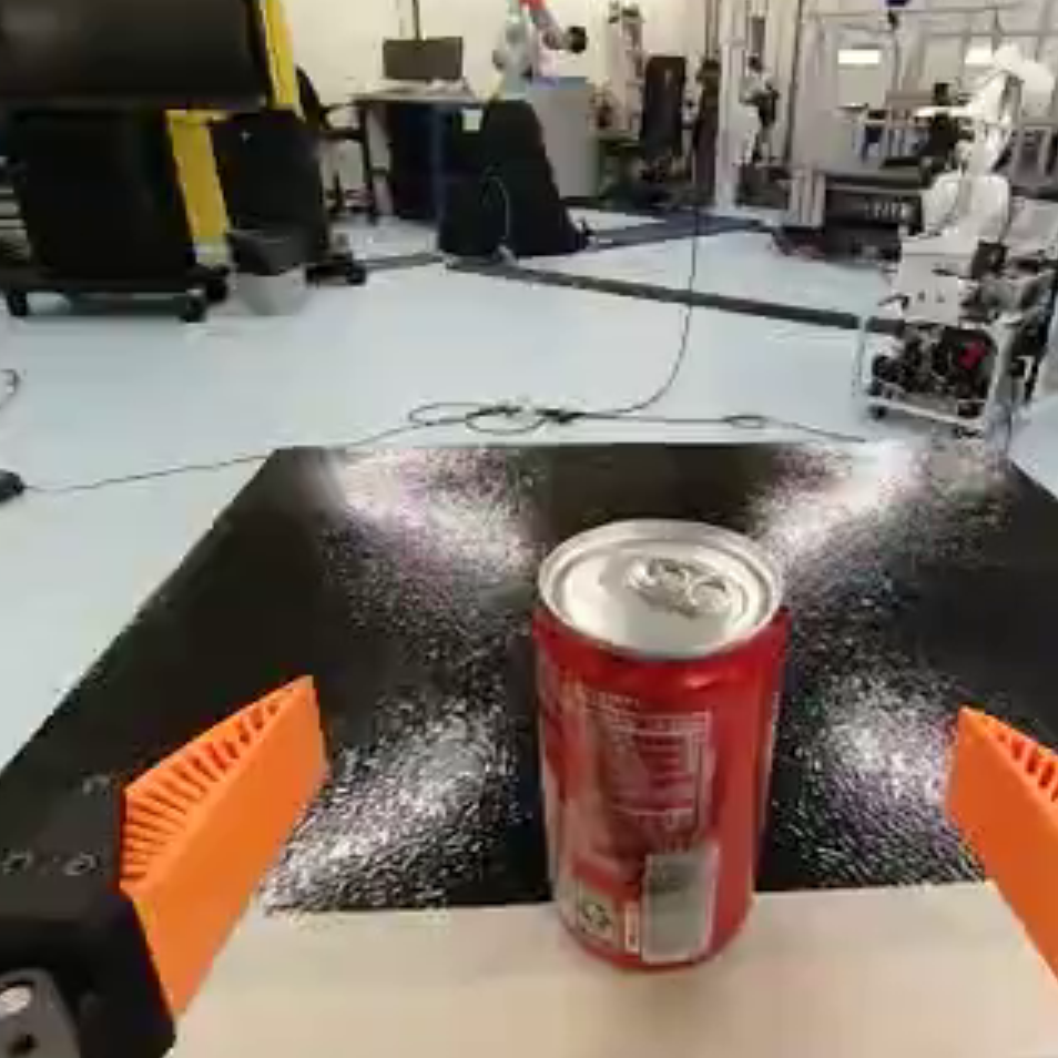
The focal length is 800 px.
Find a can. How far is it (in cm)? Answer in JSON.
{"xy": [660, 627], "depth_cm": 16.5}
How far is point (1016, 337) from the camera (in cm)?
277.1
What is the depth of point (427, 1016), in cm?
19.4
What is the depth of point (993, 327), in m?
2.660
